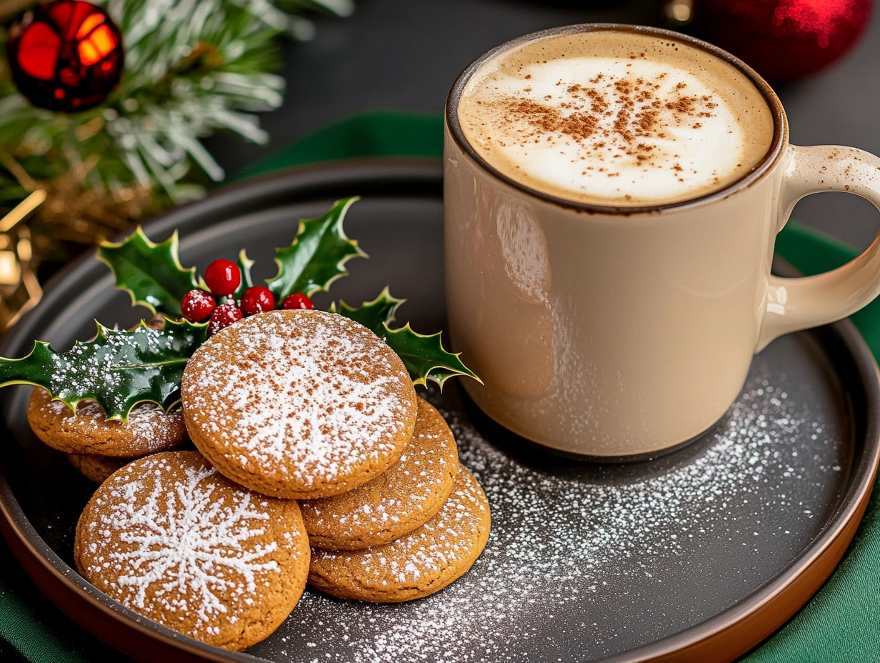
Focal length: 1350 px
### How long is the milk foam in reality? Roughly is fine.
0.08 m.

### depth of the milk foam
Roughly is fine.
0.34 m.

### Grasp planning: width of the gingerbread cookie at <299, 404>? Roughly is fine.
0.06 m.

